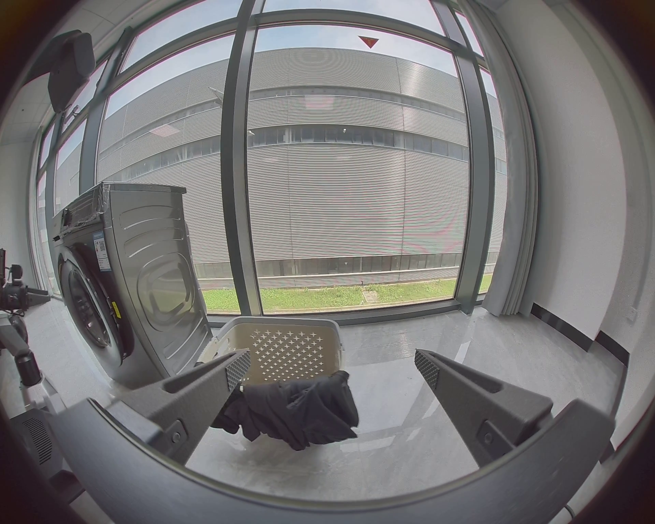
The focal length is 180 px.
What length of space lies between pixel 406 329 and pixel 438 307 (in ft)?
1.102

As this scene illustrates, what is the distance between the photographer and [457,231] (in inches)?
40.48

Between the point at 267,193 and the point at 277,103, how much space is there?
0.498m

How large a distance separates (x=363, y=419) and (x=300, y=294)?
2.391ft

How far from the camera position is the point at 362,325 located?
1.040m

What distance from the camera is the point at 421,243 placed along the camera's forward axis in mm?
1029

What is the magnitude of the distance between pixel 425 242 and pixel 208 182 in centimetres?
132.0

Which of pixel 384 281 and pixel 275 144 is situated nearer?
pixel 275 144

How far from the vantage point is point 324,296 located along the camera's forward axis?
3.516 feet

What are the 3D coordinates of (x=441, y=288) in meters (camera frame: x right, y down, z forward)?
(0.823, 0.191, 1.148)

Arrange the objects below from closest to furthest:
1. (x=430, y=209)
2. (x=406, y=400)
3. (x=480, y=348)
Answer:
(x=406, y=400) < (x=480, y=348) < (x=430, y=209)

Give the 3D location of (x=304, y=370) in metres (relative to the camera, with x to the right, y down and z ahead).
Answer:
(-0.089, 0.400, 0.586)

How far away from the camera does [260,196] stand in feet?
2.839

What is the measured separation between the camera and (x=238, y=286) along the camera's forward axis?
0.838 meters

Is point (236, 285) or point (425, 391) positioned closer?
point (425, 391)

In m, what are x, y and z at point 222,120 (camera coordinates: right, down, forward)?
(-0.490, -0.654, 0.603)

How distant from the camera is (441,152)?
2.835 ft

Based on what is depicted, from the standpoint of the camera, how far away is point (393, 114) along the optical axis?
30.69 inches

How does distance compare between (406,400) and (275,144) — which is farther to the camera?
(275,144)

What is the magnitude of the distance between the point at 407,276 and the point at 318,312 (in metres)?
0.615

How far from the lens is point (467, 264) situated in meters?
1.042

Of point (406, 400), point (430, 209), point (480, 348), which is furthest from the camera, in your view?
point (430, 209)

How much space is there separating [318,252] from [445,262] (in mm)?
870
